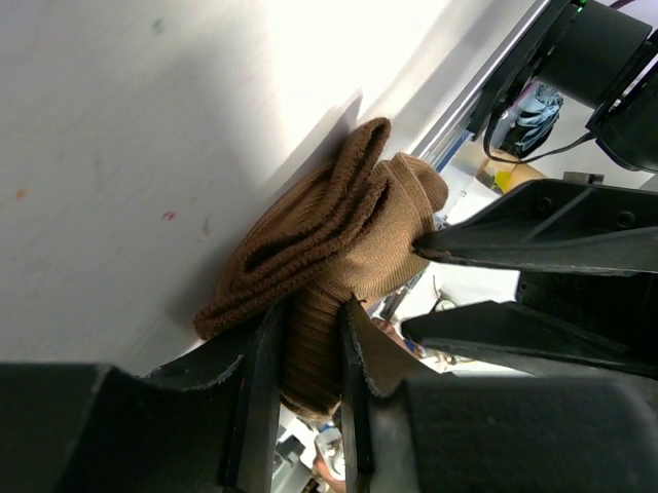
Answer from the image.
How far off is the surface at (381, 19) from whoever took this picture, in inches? About 3.9 in from the camera.
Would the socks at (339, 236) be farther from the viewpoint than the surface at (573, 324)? No
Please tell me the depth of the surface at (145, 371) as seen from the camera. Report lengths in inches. Estimated at 4.5 in.
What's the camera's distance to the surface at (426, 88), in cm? Roughly 16.7 cm from the viewpoint.
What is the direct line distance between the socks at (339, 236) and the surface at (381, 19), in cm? Straight line: 5.8 cm.
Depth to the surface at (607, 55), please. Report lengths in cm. Approximately 28.0 cm.
